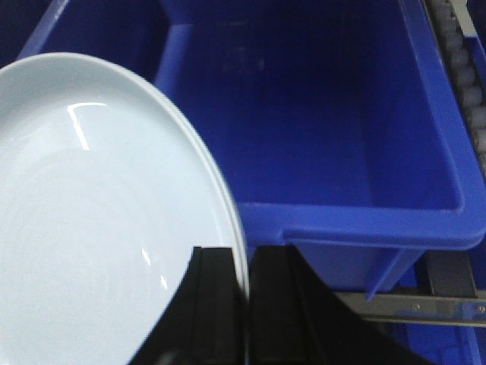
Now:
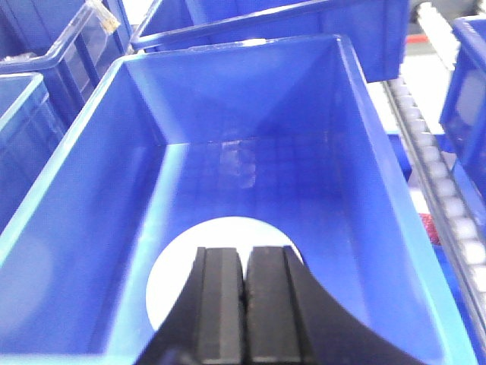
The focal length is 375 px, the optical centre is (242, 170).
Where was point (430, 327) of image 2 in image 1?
[445, 179]
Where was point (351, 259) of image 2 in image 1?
[359, 142]
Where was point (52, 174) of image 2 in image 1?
[46, 32]
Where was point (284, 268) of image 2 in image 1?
on the gripper
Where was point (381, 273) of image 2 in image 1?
[393, 145]
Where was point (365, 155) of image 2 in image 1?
[390, 21]
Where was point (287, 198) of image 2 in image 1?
[297, 83]
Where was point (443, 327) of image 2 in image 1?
[460, 177]
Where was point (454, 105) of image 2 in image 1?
out of view
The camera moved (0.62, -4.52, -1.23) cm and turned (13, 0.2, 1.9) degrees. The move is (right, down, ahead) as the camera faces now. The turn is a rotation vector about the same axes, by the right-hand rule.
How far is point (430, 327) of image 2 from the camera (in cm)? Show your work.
Same point in image 1: (445, 179)
Lens distortion: small
Without the rotation = (445, 179) rotated by (-13, -0.2, -1.9) degrees = (451, 259)
Parallax in y = 259 - 327 = -68 px
Pixels from centre = 259 - 170 = 89 px
Depth = (focal length * move down - pixels from centre * move ahead) / parallax = (375 * (-4.52) - 89 * (-1.23)) / (-68) = (-1695 - (-109.47)) / (-68) = -1585.53 / (-68) = 23.3 cm
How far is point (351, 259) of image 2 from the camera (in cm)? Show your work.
Same point in image 1: (359, 142)
Lens distortion: small
Without the rotation = (359, 142) rotated by (-13, -0.2, -1.9) degrees = (359, 224)
Parallax in y = 224 - 259 = -35 px
Pixels from centre = 224 - 170 = 54 px
Depth = (focal length * move down - pixels from centre * move ahead) / parallax = (375 * (-4.52) - 54 * (-1.23)) / (-35) = (-1695 - (-66.42)) / (-35) = -1628.58 / (-35) = 46.5 cm
